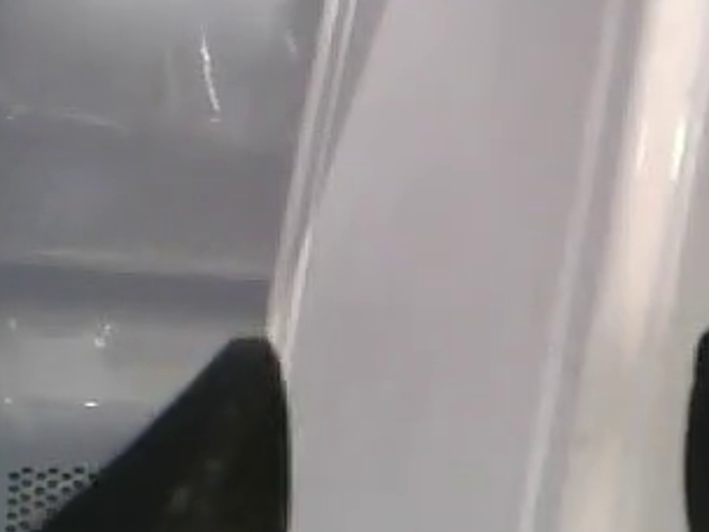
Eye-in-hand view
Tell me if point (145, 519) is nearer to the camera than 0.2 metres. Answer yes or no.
yes
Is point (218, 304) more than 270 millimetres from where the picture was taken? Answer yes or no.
yes
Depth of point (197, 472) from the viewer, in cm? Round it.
9 centimetres from the camera.
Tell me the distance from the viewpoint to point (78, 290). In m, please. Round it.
I'd estimate 0.38 metres.
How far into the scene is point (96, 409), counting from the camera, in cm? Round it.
About 37 centimetres from the camera.
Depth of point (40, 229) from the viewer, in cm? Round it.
Point (40, 229) sits about 39 centimetres away.
